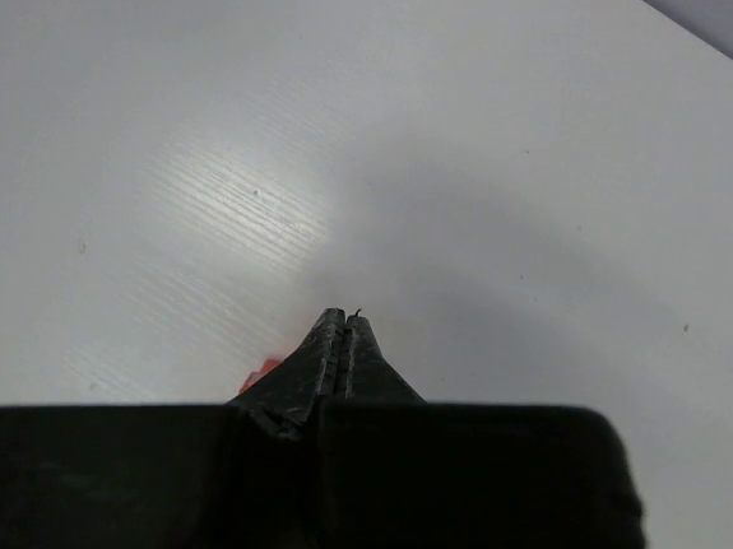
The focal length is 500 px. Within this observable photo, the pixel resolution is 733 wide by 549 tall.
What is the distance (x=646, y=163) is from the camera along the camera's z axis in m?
0.293

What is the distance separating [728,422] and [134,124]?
400mm

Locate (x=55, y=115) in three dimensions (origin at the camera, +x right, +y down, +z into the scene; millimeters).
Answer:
(-174, -89, 276)

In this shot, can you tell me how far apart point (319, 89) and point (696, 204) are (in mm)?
233

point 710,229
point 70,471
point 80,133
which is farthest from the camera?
point 710,229

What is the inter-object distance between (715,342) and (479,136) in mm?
193

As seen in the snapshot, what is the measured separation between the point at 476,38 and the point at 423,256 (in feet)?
0.418

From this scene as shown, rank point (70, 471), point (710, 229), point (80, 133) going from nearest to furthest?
point (70, 471) < point (80, 133) < point (710, 229)

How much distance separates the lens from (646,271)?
0.299 metres

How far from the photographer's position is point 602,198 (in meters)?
0.294

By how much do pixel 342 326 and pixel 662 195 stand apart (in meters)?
0.253

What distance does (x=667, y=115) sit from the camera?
290 millimetres

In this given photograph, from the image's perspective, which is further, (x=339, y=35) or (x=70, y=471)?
(x=339, y=35)

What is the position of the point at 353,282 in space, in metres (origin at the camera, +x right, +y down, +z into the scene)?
(-0.007, 0.004, 0.293)

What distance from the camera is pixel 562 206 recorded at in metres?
0.293

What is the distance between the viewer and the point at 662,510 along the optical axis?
31.5 centimetres

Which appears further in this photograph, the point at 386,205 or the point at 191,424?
the point at 386,205

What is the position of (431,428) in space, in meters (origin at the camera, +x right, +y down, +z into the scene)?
(0.004, 0.010, 0.033)

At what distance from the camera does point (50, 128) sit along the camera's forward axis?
0.908 feet

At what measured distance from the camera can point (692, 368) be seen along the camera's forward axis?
1.006ft

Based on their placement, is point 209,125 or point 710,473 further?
point 710,473

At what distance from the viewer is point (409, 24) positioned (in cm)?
27.9

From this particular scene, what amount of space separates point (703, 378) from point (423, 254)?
0.191 m
